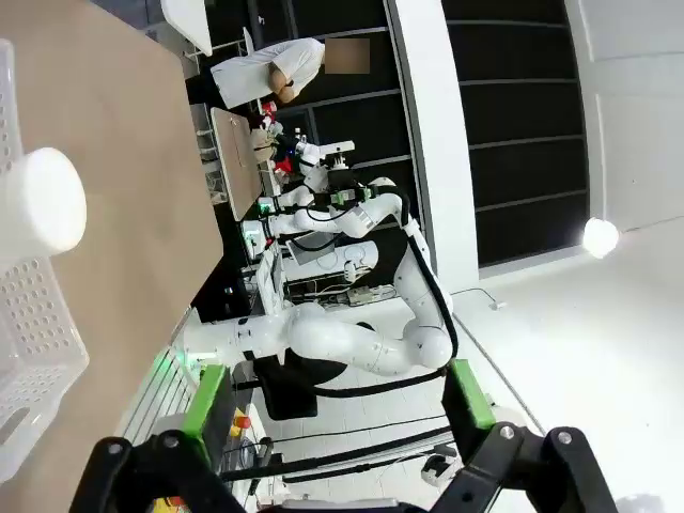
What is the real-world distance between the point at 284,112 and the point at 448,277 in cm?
298.8

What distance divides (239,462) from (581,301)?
409.6cm

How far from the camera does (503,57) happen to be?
420.2cm

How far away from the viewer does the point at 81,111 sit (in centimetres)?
42.7

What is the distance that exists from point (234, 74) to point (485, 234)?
390.1 cm

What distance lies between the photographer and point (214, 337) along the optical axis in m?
0.96

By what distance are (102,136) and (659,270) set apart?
211.70 inches

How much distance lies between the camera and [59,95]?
36.9 cm

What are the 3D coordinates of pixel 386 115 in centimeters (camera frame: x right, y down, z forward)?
(57.9, -188.0, 466.7)

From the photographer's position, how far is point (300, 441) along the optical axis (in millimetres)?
2892

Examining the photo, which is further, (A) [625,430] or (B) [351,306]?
(B) [351,306]

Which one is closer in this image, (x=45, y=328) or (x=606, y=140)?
(x=45, y=328)

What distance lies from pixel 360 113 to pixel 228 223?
326.0cm

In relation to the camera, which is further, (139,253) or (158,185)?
(158,185)

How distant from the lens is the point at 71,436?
301 millimetres

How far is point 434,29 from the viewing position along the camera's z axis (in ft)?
13.32

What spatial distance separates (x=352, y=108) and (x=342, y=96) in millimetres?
194

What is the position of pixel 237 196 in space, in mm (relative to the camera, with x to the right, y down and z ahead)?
(-554, -364, 2014)

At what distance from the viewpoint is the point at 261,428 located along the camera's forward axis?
1347mm

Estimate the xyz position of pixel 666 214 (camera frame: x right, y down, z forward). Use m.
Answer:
(3.864, -0.587, 3.403)

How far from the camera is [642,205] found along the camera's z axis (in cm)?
380.5

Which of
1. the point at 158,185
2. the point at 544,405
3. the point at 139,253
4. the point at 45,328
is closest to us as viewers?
the point at 45,328

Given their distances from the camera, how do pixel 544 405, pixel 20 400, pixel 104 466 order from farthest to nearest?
1. pixel 544 405
2. pixel 20 400
3. pixel 104 466
